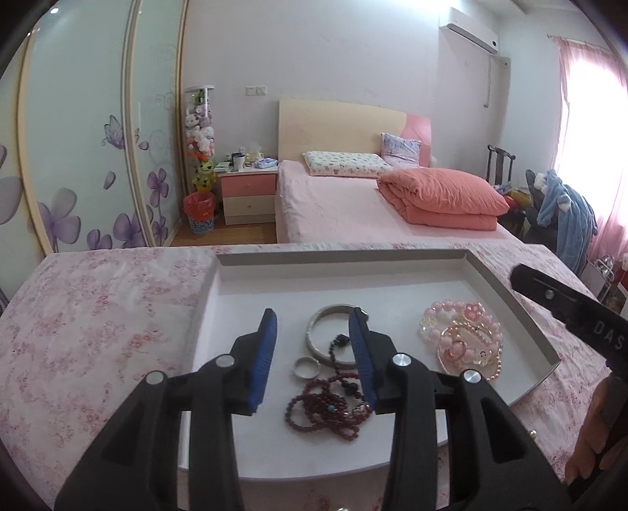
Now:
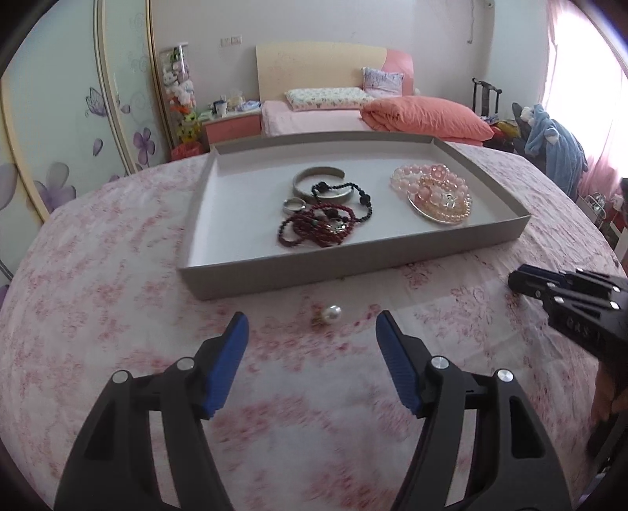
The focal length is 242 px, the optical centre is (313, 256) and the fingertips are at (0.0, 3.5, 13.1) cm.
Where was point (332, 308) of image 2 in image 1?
[340, 510]
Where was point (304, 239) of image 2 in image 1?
[317, 427]
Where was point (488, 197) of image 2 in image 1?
[519, 334]
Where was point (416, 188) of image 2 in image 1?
[448, 342]
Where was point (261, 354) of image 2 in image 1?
out of view
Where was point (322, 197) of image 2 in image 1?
[341, 362]
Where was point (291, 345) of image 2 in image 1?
out of view
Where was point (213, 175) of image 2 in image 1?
[213, 294]
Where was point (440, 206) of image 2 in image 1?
[471, 364]
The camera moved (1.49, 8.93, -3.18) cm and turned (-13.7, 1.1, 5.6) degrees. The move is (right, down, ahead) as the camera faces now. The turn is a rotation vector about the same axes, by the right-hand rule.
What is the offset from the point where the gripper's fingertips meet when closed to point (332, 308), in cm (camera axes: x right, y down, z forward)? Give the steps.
Same point in image 1: (340, 510)
Lens distortion: too large to triangulate
Estimated depth ≈ 14.1 cm
Right of the camera = (x - centre x) · depth / focal length = (332 - 313) · 14.1 / 242 = 1.1 cm
Down from the camera = (y - centre y) · depth / focal length = (308 - 256) · 14.1 / 242 = 3.0 cm
From the fingertips = (right, down, depth) - fingertips = (1.1, 3.0, 14.1) - (0.0, 3.5, 13.1) = (1.1, -0.5, 1.0) cm
Between the fingers? maybe
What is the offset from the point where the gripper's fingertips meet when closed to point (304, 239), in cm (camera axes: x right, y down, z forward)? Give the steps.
Same point in image 1: (317, 427)
Lens distortion: too large to triangulate
Estimated depth ≈ 18.4 cm
Right of the camera = (x - centre x) · depth / focal length = (304 - 313) · 18.4 / 242 = -0.7 cm
Down from the camera = (y - centre y) · depth / focal length = (239 - 256) · 18.4 / 242 = -1.3 cm
From the fingertips = (right, down, depth) - fingertips = (-0.7, -1.3, 18.4) - (0.0, 3.5, 13.1) = (-0.7, -4.8, 5.3) cm
Between the fingers? no
